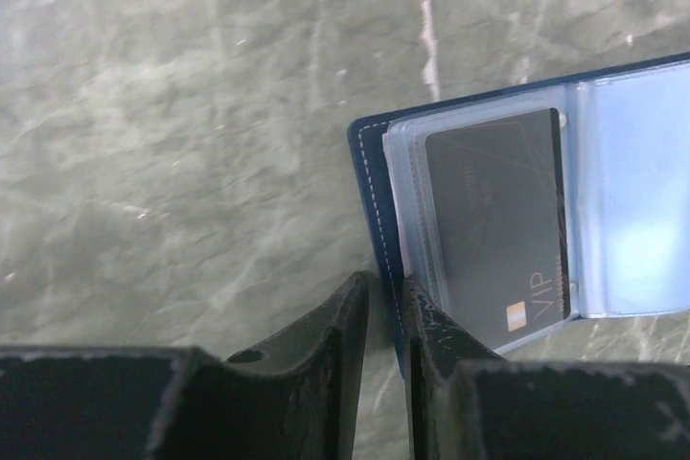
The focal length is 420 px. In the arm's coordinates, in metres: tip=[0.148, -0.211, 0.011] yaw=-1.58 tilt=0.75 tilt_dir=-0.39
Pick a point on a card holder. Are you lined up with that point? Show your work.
Card holder: pixel (678, 129)
Going straight down, the gripper lands at: (380, 277)
Offset right in the picture ≈ 0.104 m
Offset up in the picture ≈ 0.054 m
Picture right, in the arm's axes = (cos(yaw), sin(yaw)) = (cos(-1.58), sin(-1.58)) = (-0.009, -1.000)
Picture up, in the arm's axes = (-sin(yaw), cos(yaw)) = (1.000, -0.009)
Move = offset right × picture right + offset up × picture up = 0.104 × (-0.009, -1.000) + 0.054 × (1.000, -0.009) = (0.053, -0.104) m
New position = tip + move = (0.148, -0.211) + (0.053, -0.104) = (0.201, -0.315) m
Distance to move = √(0.053² + (-0.104)²) = 0.117 m
Lined up (within 0.02 m)? 0.117 ≥ 0.02, so no
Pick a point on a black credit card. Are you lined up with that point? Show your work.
Black credit card: pixel (494, 158)
Going straight down, the gripper lands at: (380, 277)
Offset right in the picture ≈ 0.038 m
Offset up in the picture ≈ 0.043 m
Picture right, in the arm's axes = (cos(yaw), sin(yaw)) = (cos(-1.58), sin(-1.58)) = (-0.009, -1.000)
Picture up, in the arm's axes = (-sin(yaw), cos(yaw)) = (1.000, -0.009)
Move = offset right × picture right + offset up × picture up = 0.038 × (-0.009, -1.000) + 0.043 × (1.000, -0.009) = (0.043, -0.038) m
New position = tip + move = (0.148, -0.211) + (0.043, -0.038) = (0.191, -0.249) m
Distance to move = √(0.043² + (-0.038)²) = 0.057 m
Lined up (within 0.02 m)? 0.057 ≥ 0.02, so no
